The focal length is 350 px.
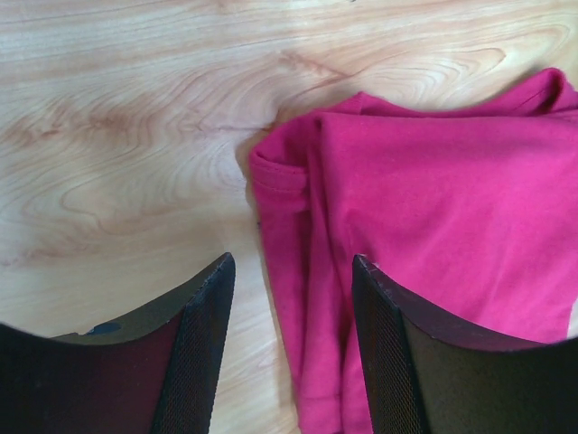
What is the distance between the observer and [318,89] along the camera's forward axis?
15.2cm

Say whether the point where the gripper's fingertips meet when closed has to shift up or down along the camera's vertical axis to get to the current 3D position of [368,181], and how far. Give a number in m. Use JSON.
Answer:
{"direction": "up", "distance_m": 0.037}

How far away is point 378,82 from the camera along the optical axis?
0.166 meters

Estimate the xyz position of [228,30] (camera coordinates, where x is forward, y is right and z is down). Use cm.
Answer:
(13.0, -2.5, -7.0)

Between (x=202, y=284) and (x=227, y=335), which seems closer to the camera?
(x=202, y=284)

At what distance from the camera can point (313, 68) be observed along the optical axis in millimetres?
149

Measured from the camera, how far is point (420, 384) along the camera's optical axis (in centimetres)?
7.1

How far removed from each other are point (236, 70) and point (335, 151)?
0.050 m

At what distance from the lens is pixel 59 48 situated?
4.29 inches

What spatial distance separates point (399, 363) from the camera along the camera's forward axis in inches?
3.34

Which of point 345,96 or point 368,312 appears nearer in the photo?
point 368,312

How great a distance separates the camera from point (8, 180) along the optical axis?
0.111 m

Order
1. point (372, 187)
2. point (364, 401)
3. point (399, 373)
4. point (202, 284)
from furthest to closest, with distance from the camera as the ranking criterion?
point (364, 401) > point (372, 187) > point (202, 284) > point (399, 373)

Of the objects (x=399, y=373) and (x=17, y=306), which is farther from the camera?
(x=17, y=306)

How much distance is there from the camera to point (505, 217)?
205 mm

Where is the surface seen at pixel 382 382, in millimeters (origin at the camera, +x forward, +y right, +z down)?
(100, 25, 47)

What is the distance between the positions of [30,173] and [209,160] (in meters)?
0.059

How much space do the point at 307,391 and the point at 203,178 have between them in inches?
4.86

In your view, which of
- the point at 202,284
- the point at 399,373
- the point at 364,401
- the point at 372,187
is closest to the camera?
the point at 399,373

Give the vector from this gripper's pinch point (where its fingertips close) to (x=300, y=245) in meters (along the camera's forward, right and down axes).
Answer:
(0.014, 0.004, -0.009)

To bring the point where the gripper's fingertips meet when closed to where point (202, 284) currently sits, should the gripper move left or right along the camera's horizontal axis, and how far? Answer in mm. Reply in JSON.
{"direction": "left", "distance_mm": 28}

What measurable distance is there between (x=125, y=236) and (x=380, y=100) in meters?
0.126

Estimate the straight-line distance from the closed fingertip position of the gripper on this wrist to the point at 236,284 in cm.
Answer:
2.8

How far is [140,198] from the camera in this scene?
0.131m

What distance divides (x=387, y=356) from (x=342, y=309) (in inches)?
3.17

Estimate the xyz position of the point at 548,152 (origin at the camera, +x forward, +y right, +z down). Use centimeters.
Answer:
(19.7, 14.3, -3.8)

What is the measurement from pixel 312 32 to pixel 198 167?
0.073m
